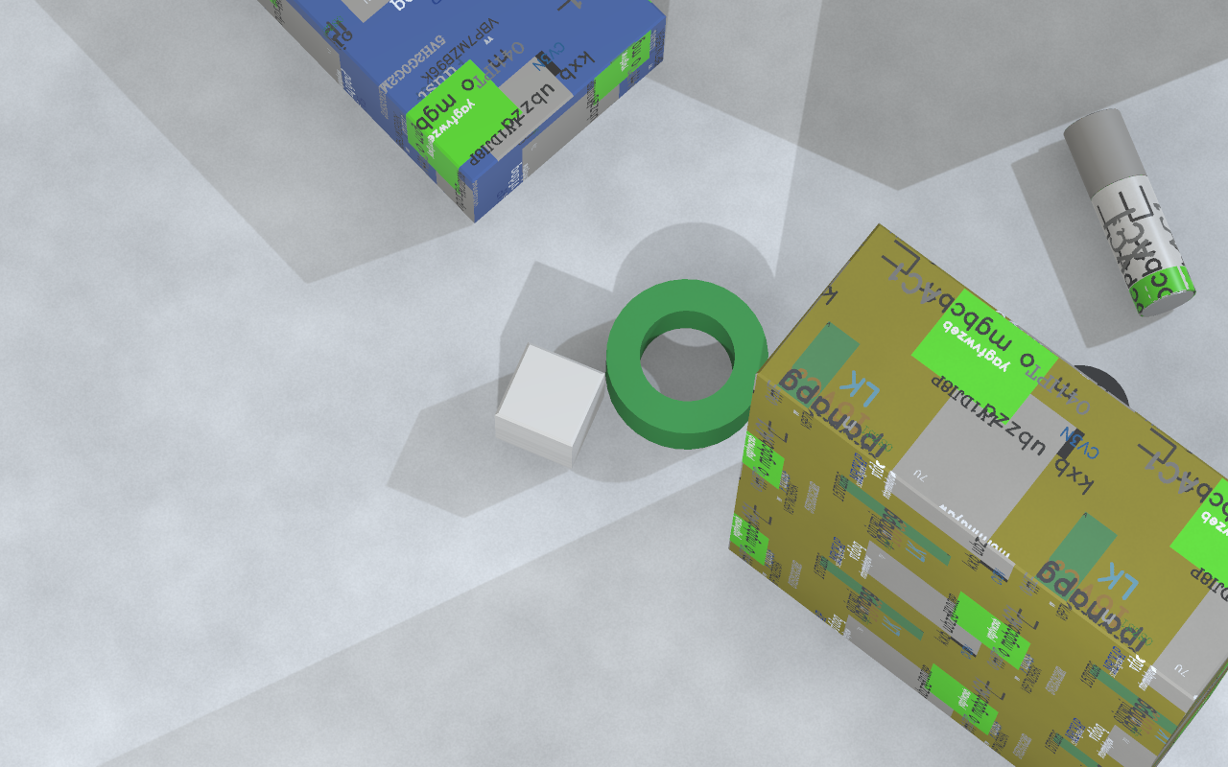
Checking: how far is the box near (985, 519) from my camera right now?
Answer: 1.2 m.
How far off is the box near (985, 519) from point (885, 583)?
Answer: 0.1 m.
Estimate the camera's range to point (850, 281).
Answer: 1.2 m.
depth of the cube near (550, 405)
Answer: 1.4 m.
